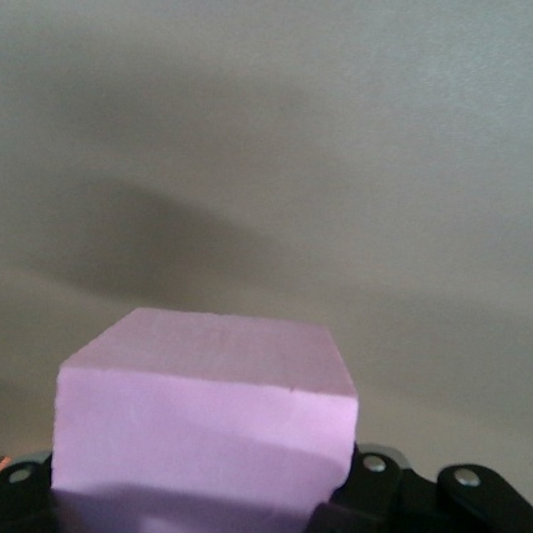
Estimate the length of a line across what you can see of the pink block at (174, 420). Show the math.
Actual span ≈ 6.5 cm
Endpoints: (55, 420), (355, 420)
Span in pixels = 355 - 55 = 300 px
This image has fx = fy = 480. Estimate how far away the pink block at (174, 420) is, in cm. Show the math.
Distance from the camera = focal length · actual span / span in pixels = 480 · 6.5 / 300 = 10.4 cm
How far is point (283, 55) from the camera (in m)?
0.248
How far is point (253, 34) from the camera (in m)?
0.246
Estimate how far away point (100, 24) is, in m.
0.253
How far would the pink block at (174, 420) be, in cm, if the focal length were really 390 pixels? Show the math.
Distance from the camera = focal length · actual span / span in pixels = 390 · 6.5 / 300 = 8.4 cm
